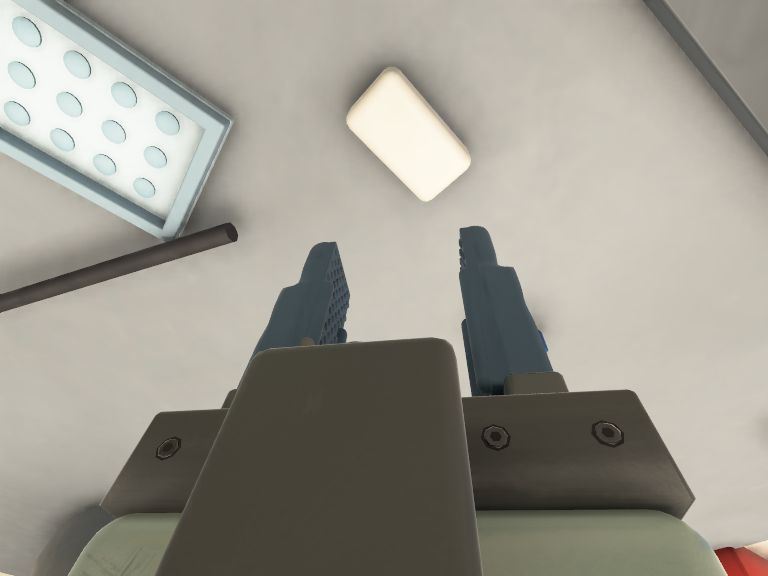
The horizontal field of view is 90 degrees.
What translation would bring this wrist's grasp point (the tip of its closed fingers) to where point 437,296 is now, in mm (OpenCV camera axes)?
(48, 19, 236)

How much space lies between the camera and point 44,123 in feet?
0.997

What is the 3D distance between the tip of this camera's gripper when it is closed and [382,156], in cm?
15.2

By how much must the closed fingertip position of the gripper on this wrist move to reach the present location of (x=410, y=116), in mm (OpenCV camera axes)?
(11, -108, 106)

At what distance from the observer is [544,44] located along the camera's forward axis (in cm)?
26.0

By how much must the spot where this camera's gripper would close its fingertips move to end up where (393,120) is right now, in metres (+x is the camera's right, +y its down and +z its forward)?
(0.000, -0.106, 0.108)

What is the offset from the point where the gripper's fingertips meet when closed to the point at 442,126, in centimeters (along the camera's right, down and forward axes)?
(3.4, -10.4, 11.3)

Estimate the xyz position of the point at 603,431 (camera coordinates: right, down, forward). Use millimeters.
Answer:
(36, 23, 63)

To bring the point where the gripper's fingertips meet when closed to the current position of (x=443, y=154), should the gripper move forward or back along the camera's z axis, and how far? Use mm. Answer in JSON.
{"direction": "forward", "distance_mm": 120}

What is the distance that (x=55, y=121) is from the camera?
11.91 inches

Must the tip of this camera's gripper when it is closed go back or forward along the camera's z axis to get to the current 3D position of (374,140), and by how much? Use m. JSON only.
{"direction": "forward", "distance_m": 0.117}

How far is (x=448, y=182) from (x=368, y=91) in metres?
0.086

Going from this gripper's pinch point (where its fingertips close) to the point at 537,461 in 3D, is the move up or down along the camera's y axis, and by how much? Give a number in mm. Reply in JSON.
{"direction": "down", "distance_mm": 37}

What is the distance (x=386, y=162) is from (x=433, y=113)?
0.047 meters

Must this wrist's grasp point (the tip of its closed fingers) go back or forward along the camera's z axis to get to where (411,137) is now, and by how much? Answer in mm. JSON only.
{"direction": "forward", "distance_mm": 115}

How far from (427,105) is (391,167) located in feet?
0.160

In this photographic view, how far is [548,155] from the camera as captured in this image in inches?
11.94

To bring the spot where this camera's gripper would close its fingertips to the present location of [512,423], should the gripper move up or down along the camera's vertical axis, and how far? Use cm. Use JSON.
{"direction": "down", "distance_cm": 3.3}

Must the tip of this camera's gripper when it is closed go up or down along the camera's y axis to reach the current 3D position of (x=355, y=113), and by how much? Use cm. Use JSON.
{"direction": "up", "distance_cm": 11.1}

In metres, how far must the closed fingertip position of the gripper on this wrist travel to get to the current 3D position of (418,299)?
0.242
